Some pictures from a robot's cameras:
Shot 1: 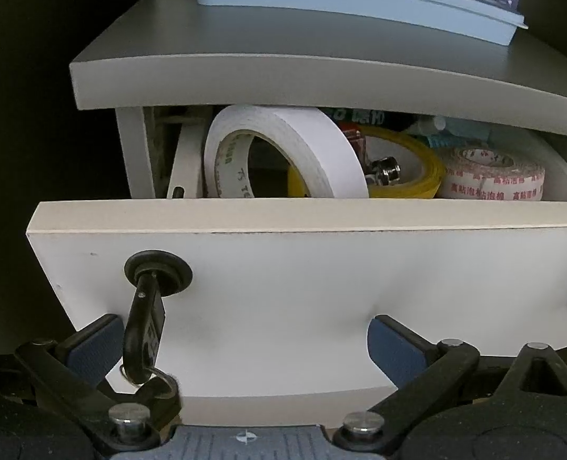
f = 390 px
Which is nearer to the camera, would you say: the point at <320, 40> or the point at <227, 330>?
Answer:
the point at <227, 330>
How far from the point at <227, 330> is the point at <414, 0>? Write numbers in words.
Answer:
twenty-three centimetres
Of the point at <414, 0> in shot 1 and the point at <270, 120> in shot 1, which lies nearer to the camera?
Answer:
the point at <270, 120> in shot 1
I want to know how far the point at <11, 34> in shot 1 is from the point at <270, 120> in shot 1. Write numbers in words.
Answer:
twenty centimetres
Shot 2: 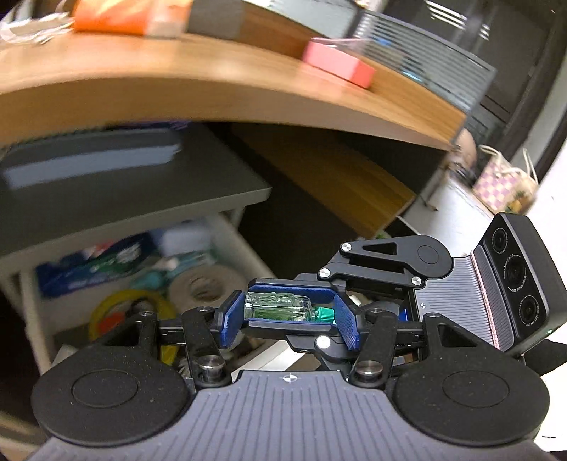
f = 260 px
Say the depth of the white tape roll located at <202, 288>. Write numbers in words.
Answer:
thirty-one centimetres
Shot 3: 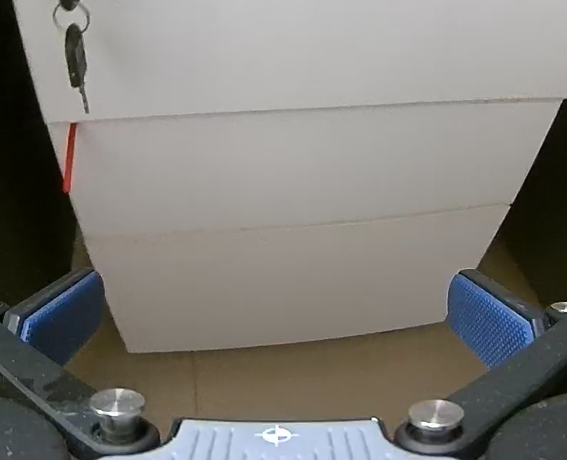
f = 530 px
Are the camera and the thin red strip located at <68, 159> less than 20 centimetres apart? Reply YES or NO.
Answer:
NO
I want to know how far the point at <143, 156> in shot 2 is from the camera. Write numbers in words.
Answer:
twenty-nine centimetres
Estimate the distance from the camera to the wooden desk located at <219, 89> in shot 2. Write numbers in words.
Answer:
twelve centimetres
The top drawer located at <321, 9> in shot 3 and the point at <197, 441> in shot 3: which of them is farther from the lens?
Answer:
the top drawer located at <321, 9> in shot 3
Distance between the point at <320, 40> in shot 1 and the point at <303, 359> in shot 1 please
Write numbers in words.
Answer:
fifteen centimetres
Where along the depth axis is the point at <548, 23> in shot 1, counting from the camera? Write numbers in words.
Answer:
fifty-eight centimetres
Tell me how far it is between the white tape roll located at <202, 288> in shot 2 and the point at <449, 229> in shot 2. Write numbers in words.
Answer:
ninety centimetres
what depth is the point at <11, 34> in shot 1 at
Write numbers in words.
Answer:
twenty centimetres
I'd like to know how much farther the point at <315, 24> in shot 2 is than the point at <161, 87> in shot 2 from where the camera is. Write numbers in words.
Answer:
seventy-five centimetres
